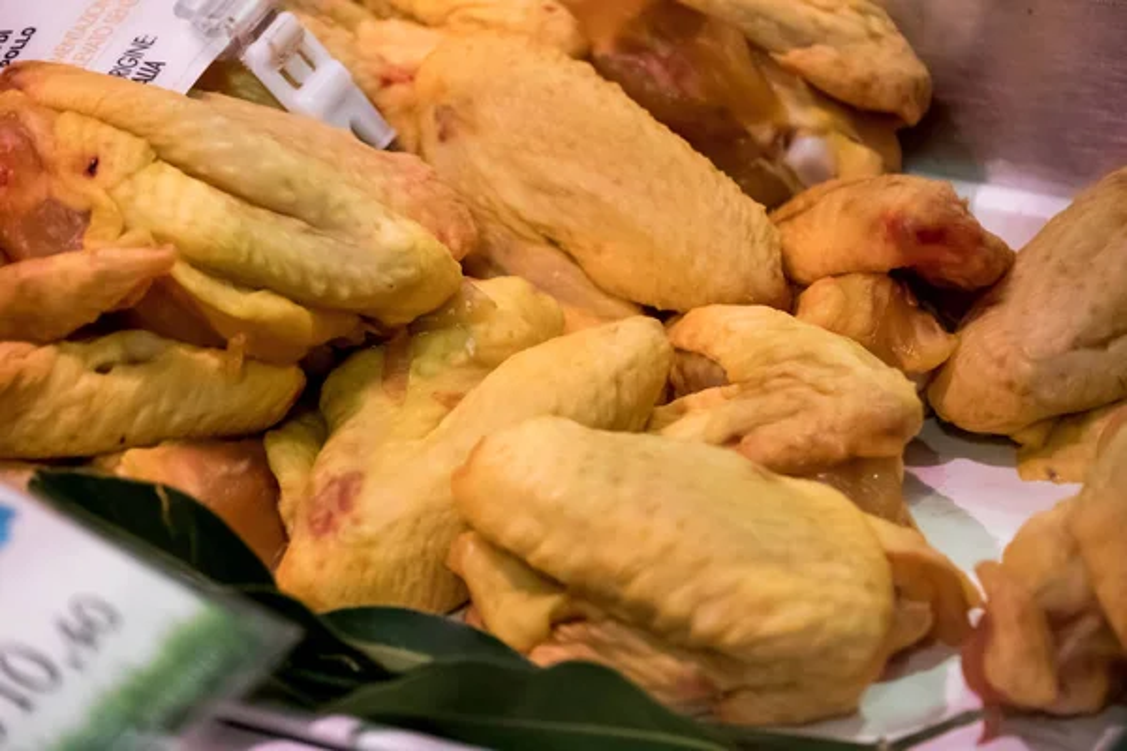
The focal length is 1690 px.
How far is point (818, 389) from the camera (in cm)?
41.0
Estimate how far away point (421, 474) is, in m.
0.400
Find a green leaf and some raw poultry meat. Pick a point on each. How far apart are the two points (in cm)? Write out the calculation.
Green leaf: at (156, 522), depth ≈ 35.6 cm
Raw poultry meat: at (692, 571), depth ≈ 34.9 cm
Gap across the image ≈ 11.3 cm
Depth gap = 35.6 - 34.9 = 0.7 cm
Total distance = √(gap across the image² + depth gap²) = √(11.3² + 0.7²) = 11.3 cm
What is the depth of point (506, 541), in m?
0.359
